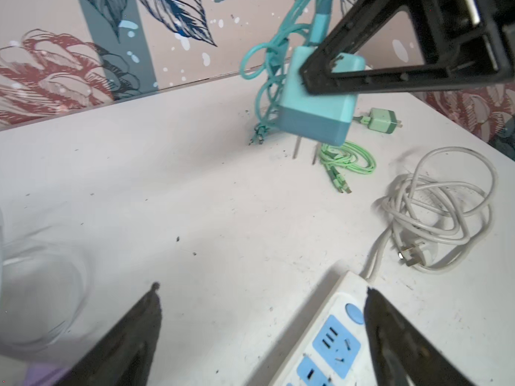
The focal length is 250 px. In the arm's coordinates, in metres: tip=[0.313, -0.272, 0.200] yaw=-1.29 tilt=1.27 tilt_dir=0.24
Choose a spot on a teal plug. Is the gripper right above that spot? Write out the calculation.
Teal plug: at (319, 111)
Where the gripper would land: (235, 375)
Offset right in the image ~ 0.030 m
Offset up in the image ~ 0.081 m
Image right, in the arm's axes = (cos(yaw), sin(yaw)) = (cos(-1.29), sin(-1.29)) = (0.277, -0.961)
Image up, in the arm's axes = (-sin(yaw), cos(yaw)) = (0.961, 0.277)
Move = offset right * image right + offset up * image up = 0.030 * (0.277, -0.961) + 0.081 * (0.961, 0.277) = (0.086, -0.006) m
Goal = tip + move = (0.313, -0.272) + (0.086, -0.006) = (0.399, -0.278) m
Distance to move = sqrt(0.086**2 + (-0.006)**2) = 0.086 m
Lined up (within 0.02 m)? 0.086 >= 0.02, so no
